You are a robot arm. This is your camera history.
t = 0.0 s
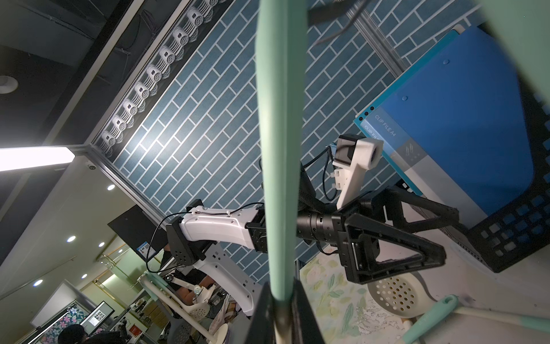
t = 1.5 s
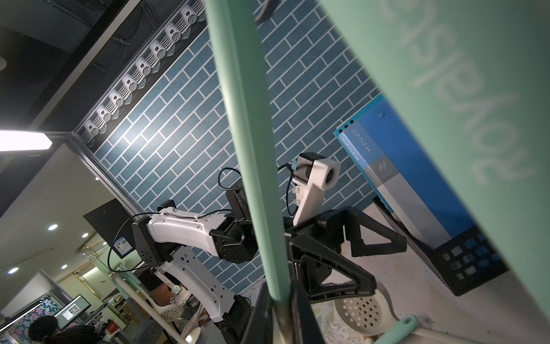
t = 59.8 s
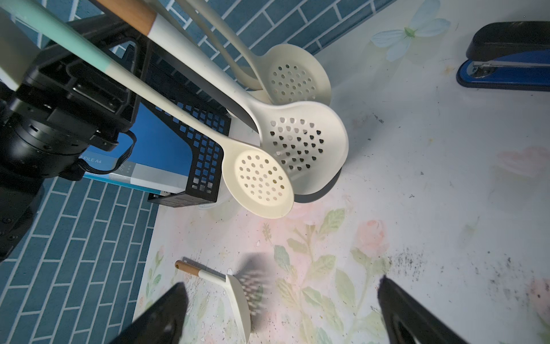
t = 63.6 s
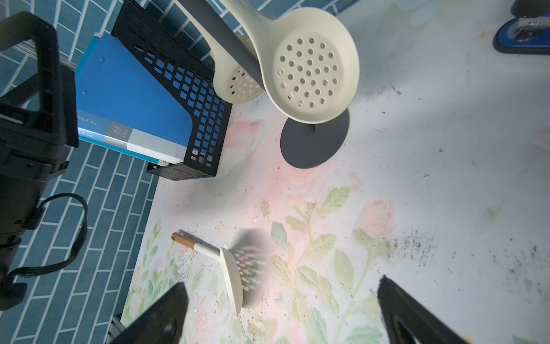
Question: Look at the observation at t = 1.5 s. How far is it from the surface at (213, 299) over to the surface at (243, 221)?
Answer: The surface at (243, 221) lies at a distance from the surface at (213, 299) of about 28.3cm.

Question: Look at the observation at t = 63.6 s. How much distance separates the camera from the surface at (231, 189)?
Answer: From where the picture was taken, the surface at (231, 189) is about 46.6cm away.

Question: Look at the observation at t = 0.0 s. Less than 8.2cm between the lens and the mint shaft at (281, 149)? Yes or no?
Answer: Yes.

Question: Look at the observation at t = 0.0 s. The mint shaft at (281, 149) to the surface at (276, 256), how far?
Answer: As the crow flies, the mint shaft at (281, 149) to the surface at (276, 256) is 3.7cm.

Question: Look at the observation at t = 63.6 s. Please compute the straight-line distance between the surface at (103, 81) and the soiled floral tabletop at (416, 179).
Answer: Measured point to point, the surface at (103, 81) and the soiled floral tabletop at (416, 179) are 64.0cm apart.

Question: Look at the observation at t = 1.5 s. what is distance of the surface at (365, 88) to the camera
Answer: The surface at (365, 88) lies at roughly 69.3cm from the camera.

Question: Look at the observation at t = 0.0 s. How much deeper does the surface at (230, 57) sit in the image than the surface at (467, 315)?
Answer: The distance from the camera to the surface at (230, 57) exceeds that to the surface at (467, 315) by 37.8cm.

